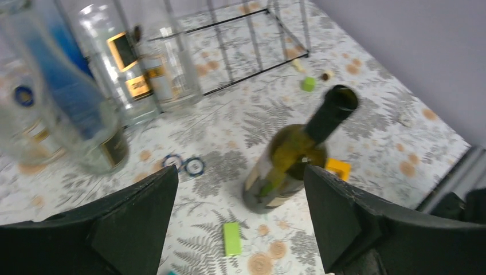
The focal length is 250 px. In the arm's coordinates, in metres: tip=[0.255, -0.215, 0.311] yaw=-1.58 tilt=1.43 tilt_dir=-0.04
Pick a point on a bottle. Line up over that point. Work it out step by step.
Bottle: at (81, 120)
Where the gripper would land: (205, 245)
Error right in the image ~ -0.172 m
Error up in the image ~ 0.114 m
Image right, in the arm's axes = (cos(yaw), sin(yaw)) = (cos(-1.58), sin(-1.58)) = (-0.009, -1.000)
Image up, in the arm's axes = (-sin(yaw), cos(yaw)) = (1.000, -0.009)
Move = error right * image right + error up * image up = -0.172 * (-0.009, -1.000) + 0.114 * (1.000, -0.009) = (0.116, 0.171) m
Target = tip + move = (0.255, -0.215) + (0.116, 0.171) = (0.371, -0.044) m
Length of the move = sqrt(0.116**2 + 0.171**2) = 0.207 m
Lined up to begin with (within 0.02 m)? 0.207 >= 0.02, so no
